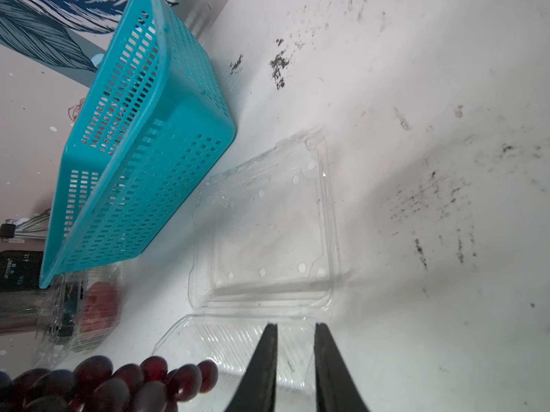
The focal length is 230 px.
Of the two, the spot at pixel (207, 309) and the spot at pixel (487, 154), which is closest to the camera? spot at pixel (487, 154)
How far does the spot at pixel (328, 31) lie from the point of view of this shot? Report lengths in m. 0.221
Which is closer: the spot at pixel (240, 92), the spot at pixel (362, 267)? spot at pixel (362, 267)
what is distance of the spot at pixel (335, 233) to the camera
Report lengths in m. 0.176
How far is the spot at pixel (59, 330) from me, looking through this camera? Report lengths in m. 0.360
